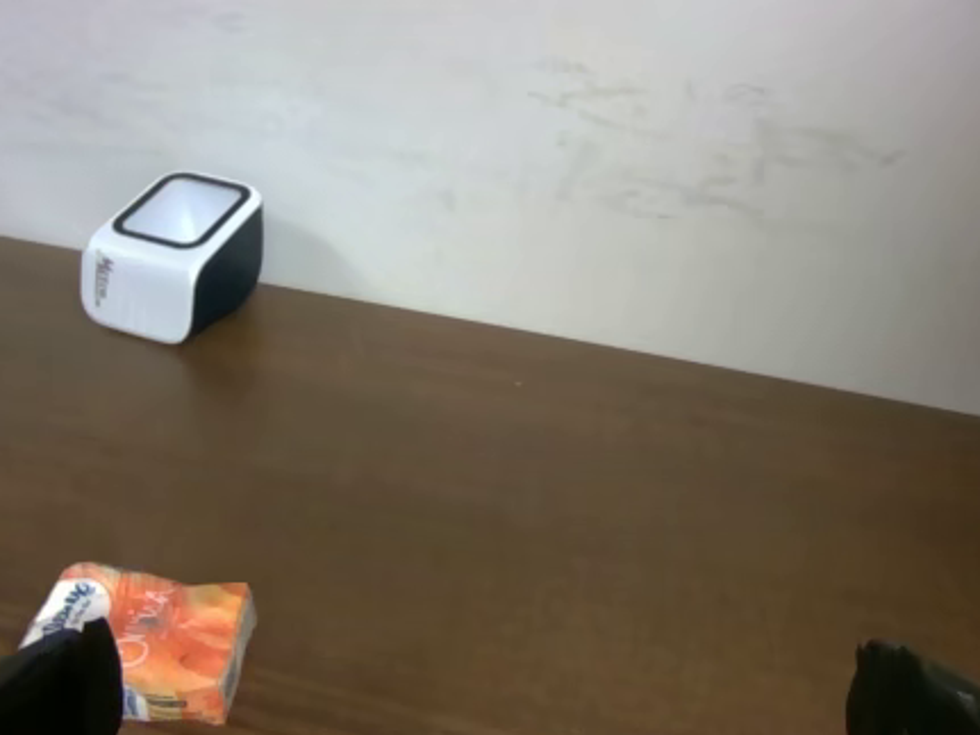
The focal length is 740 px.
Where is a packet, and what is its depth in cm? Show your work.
Pixel: (183, 626)
Edge pixels: (126, 718), (145, 574)
Size in pixels = √((145 − 126)² + (718 − 574)²) = 145 px
Actual size ≈ 5.4 cm
Distance = focal length × actual size / size in pixels = 740 × 5.4 / 145 = 27.6 cm
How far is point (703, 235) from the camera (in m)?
0.577
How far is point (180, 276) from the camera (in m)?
0.496
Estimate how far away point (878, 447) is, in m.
0.537
